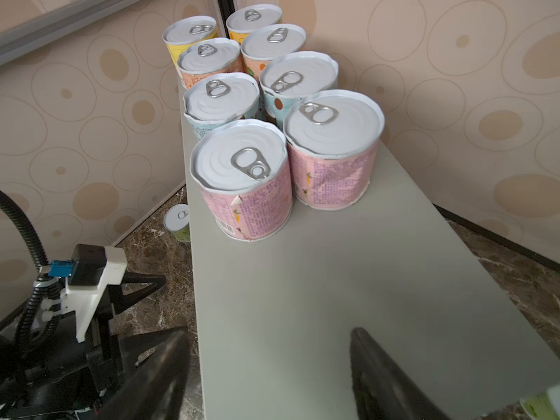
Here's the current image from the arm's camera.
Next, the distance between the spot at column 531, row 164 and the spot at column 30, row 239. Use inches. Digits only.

28.7

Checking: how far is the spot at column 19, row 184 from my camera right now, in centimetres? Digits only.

45.9

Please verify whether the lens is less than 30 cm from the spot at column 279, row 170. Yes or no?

Yes.

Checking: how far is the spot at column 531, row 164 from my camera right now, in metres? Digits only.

0.451

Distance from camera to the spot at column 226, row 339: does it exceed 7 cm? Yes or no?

Yes.

